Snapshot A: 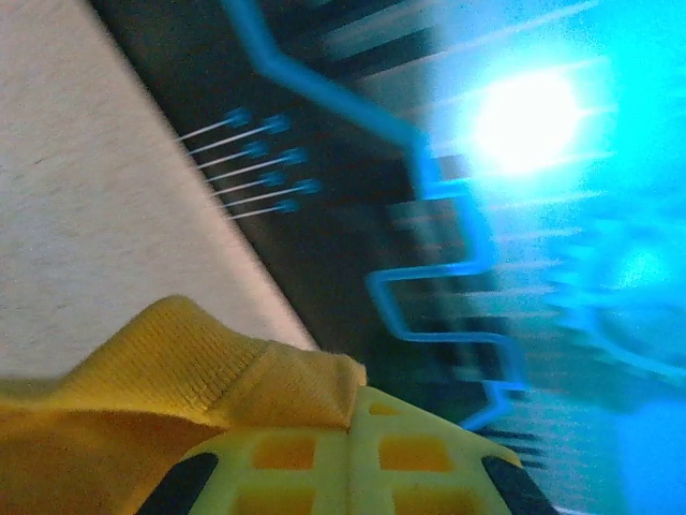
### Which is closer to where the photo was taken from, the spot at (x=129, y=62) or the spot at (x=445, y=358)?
the spot at (x=129, y=62)

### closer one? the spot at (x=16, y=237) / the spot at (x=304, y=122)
the spot at (x=16, y=237)

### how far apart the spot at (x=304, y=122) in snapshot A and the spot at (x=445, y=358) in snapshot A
37 centimeters

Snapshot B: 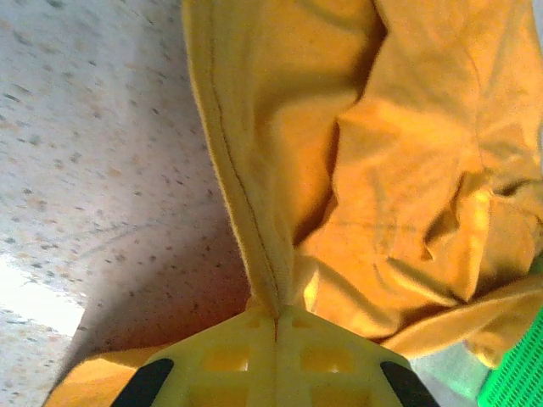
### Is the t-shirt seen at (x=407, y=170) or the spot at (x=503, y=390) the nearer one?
the t-shirt seen at (x=407, y=170)

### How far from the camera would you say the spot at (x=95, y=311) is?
15 centimeters

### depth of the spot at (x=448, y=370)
44 centimeters

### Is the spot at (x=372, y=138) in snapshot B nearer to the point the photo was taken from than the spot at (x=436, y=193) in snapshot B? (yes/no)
yes

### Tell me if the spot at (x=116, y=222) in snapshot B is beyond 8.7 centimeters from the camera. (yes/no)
yes

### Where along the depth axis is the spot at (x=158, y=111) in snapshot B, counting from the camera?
13 centimeters

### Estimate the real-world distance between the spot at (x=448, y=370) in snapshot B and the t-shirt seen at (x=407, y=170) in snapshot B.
36 centimeters

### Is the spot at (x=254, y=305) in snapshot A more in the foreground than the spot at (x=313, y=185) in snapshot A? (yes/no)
no

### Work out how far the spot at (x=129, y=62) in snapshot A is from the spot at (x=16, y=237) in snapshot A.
21 centimeters

